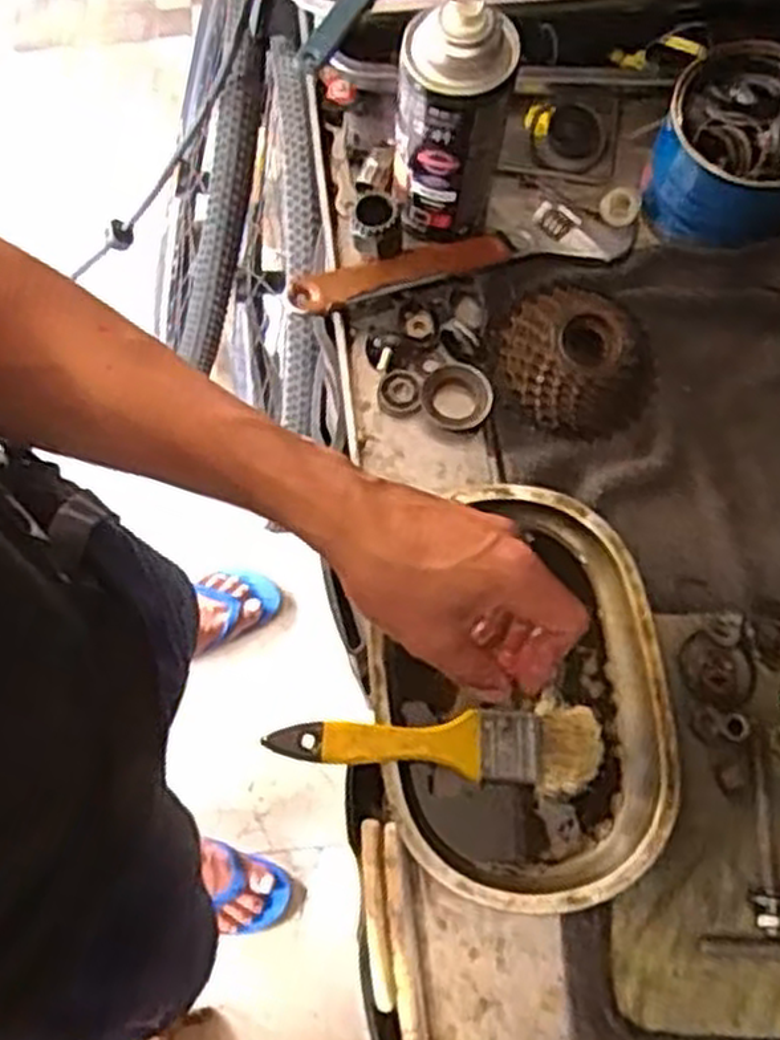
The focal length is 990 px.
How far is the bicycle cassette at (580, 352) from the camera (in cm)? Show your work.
Edge pixels: (571, 284), (571, 439)
Actual size across the line of sight ≈ 9.7 cm
Size in the image = 439 - 284 = 155 px
Distance from the camera = focal length × actual size / size in the image = 990 × 9.7 / 155 = 62.0 cm
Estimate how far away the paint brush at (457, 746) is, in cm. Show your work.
Edge pixels: (270, 733), (604, 763)
Actual size across the line of sight ≈ 17.7 cm
Size in the image = √((604 - 270)² + (763 - 733)²) = 335 px
Distance from the camera = focal length × actual size / size in the image = 990 × 17.7 / 335 = 52.3 cm
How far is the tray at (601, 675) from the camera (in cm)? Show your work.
Edge pixels: (523, 486), (523, 915)
Actual size across the line of sight ≈ 23.9 cm
Size in the image = 915 - 486 = 429 px
Distance from the camera = focal length × actual size / size in the image = 990 × 23.9 / 429 = 55.2 cm
